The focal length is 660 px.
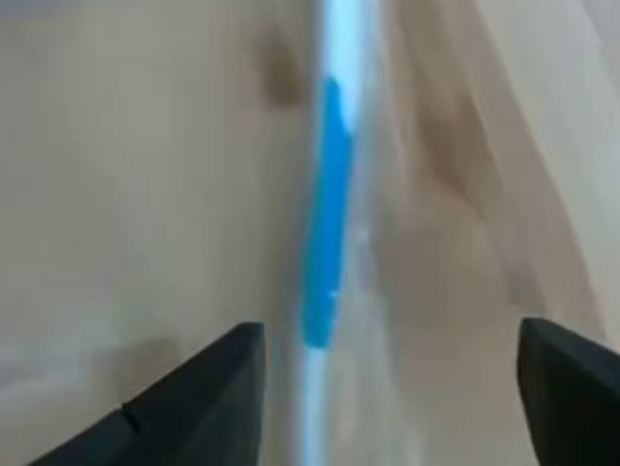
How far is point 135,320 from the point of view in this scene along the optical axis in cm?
14.7

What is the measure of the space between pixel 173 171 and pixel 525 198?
8.9 cm

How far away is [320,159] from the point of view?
162mm

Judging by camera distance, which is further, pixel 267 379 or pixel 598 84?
pixel 598 84

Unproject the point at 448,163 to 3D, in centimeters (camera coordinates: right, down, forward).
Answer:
(3.6, -1.8, 16.8)

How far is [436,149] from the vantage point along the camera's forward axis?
0.169 metres

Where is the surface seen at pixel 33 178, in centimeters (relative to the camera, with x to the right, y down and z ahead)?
(-6.1, -1.2, 14.9)

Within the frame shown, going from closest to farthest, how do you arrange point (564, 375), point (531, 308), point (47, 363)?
point (564, 375) → point (47, 363) → point (531, 308)

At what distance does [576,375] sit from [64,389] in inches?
4.12

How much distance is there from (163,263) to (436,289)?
0.065 m

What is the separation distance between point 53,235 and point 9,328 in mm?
22

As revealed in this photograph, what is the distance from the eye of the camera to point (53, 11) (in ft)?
0.514

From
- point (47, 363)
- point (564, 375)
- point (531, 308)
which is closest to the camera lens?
point (564, 375)

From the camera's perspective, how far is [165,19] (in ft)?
0.529

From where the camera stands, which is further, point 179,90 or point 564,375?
point 179,90

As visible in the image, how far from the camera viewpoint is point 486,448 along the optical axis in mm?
156

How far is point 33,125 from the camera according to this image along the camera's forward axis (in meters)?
0.151

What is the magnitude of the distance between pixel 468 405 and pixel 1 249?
11.2 centimetres

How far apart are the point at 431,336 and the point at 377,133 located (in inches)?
2.05

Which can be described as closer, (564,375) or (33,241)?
(564,375)

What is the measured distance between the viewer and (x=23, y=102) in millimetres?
151

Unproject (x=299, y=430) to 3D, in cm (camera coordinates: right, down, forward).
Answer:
(-0.2, 4.4, 14.9)

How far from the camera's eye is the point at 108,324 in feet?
0.478
